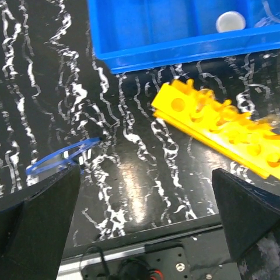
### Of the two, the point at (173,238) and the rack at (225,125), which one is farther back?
the point at (173,238)

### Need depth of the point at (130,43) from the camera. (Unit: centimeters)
44.3 cm

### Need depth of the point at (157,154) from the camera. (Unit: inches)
16.8 in

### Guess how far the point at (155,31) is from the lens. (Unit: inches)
17.1 in

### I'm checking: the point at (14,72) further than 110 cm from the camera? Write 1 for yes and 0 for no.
0

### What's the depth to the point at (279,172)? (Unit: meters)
0.312 m

